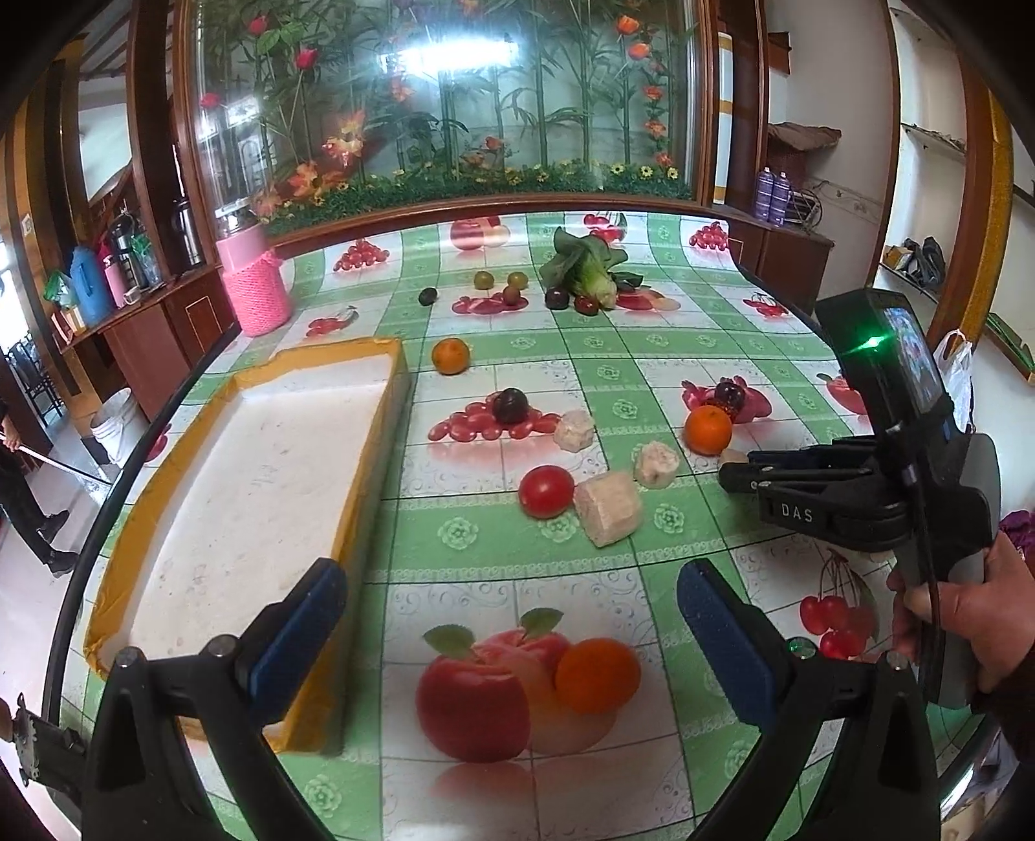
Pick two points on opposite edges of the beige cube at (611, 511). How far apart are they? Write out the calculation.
Real size ≈ 3.5 cm
Opposite edges: (597, 477), (622, 538)
Size in pixels = √((622 - 597)² + (538 - 477)²) = 66 px
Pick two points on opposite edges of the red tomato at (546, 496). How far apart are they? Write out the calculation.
Real size ≈ 2.9 cm
Opposite edges: (546, 465), (546, 518)
Size in pixels = 518 - 465 = 53 px
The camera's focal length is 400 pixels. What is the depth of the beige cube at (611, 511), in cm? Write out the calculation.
Depth = focal length × real size / size in pixels = 400 × 3.5 / 66 = 21.2 cm
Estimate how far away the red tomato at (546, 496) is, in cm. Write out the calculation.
Depth = focal length × real size / size in pixels = 400 × 2.9 / 53 = 21.9 cm
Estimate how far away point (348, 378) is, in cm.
32.3
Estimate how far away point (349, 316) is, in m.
0.448
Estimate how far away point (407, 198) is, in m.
1.090
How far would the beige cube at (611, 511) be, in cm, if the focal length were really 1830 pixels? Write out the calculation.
Depth = focal length × real size / size in pixels = 1830 × 3.5 / 66 = 97.0 cm
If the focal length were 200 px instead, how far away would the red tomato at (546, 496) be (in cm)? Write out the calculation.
Depth = focal length × real size / size in pixels = 200 × 2.9 / 53 = 10.9 cm
